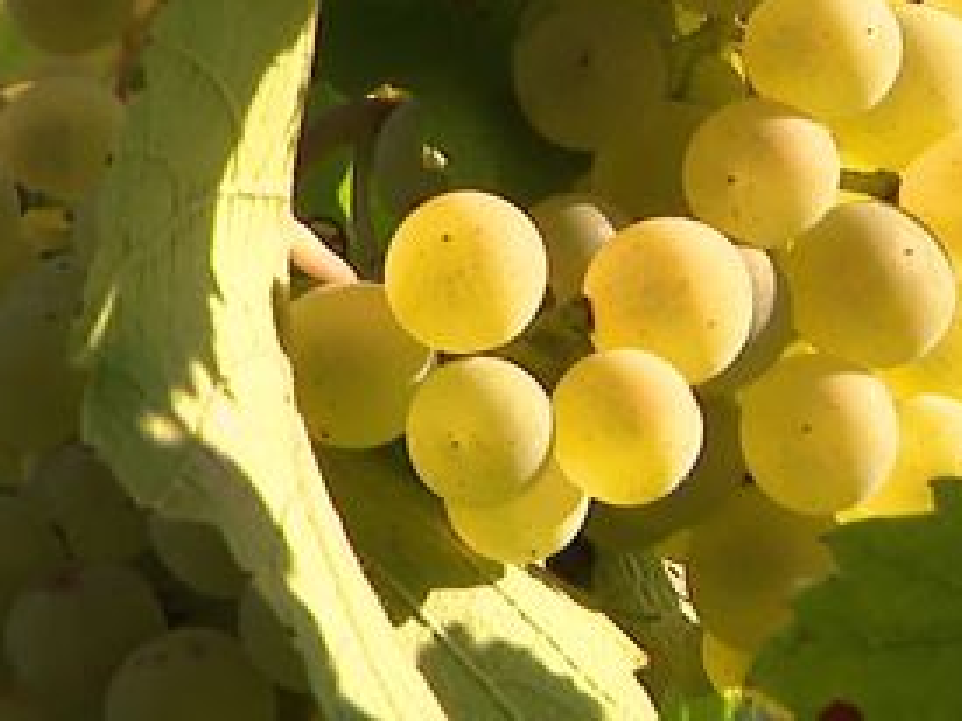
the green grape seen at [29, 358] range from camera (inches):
17
